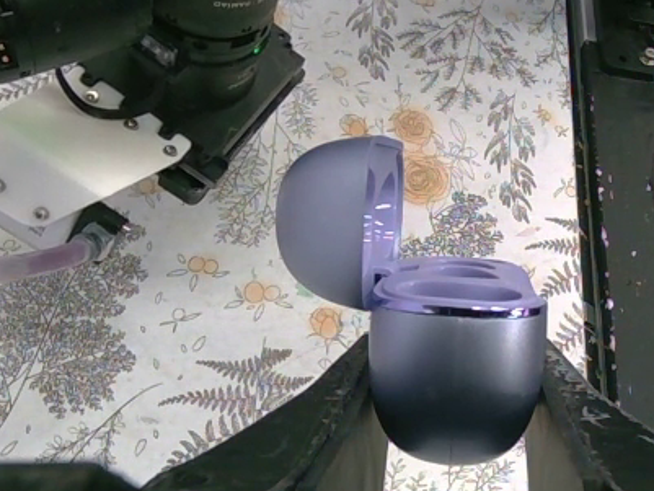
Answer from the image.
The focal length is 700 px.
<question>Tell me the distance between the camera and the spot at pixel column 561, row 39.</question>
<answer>52.0 cm</answer>
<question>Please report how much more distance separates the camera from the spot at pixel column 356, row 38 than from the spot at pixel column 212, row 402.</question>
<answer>12.6 cm</answer>
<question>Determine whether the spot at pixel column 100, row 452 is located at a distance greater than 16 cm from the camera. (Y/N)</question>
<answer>Y</answer>
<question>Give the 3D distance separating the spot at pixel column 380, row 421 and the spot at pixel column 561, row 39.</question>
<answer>48.4 cm</answer>
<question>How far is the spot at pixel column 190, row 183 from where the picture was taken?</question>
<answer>34.6 cm</answer>
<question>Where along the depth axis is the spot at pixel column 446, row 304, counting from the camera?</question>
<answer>9.6 cm</answer>
